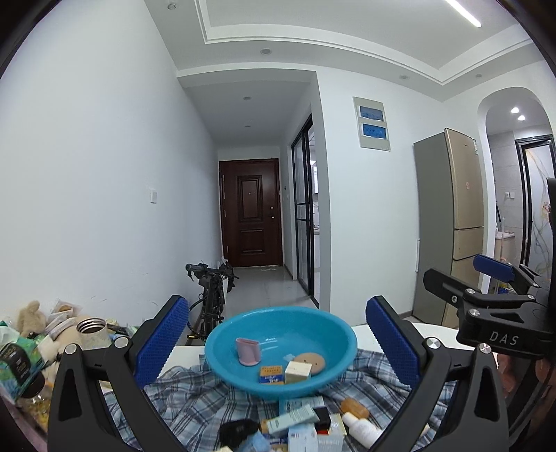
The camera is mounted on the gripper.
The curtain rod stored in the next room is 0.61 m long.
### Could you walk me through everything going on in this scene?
A gripper reaches over a patterned cloth where small items are scattered in front of a round basin holding a few more objects. Behind it is a bright room with white walls, a tall refrigerator on the right and a dark door at the end of a hallway. More assorted items are piled along the left side.

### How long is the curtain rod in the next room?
The curtain rod is 0.61 m long.

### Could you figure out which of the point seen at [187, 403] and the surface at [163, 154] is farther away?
That's the surface at [163, 154].

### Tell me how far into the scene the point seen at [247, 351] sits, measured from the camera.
47.1 cm.

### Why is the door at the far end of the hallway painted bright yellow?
It isn't yellow; it's dark brown.

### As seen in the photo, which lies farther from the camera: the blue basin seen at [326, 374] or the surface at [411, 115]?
Probably the surface at [411, 115].

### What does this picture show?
It shows a home interior seen from a gripper camera, with assorted small objects laid out on a cloth and in a basin.

